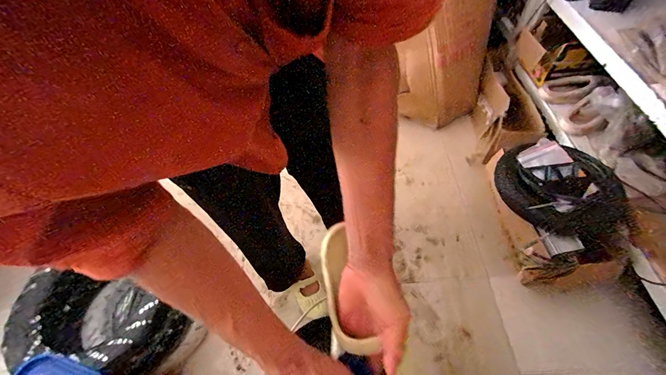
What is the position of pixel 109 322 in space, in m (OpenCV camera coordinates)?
(-0.784, 0.474, 1.024)

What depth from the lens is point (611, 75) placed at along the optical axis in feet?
3.021

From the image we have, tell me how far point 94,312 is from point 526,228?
4.647 feet

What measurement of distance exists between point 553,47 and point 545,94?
6.71 inches

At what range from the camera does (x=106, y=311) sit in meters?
1.004

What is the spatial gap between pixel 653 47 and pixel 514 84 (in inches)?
16.56

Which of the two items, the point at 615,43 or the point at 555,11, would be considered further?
the point at 555,11

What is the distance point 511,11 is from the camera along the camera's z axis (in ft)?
4.210

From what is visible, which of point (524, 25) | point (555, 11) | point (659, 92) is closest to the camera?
point (659, 92)

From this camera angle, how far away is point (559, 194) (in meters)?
0.876

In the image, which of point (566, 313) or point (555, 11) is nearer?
point (566, 313)

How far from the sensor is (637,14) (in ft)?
3.090

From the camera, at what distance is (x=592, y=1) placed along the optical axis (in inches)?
41.34

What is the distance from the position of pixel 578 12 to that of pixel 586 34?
10.2 centimetres

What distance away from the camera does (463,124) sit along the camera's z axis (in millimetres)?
1366

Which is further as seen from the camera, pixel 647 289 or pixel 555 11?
pixel 555 11

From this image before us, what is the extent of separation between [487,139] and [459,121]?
0.164 meters

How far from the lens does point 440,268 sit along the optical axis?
109.9 centimetres

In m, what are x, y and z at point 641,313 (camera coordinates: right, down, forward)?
(0.854, 0.350, 0.806)

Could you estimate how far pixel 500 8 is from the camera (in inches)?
52.23

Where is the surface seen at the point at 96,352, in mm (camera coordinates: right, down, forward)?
(-630, 438, 775)

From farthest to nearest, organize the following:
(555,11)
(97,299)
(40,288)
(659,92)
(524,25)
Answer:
(524,25) → (555,11) → (97,299) → (40,288) → (659,92)

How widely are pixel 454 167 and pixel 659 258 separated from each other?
708 millimetres
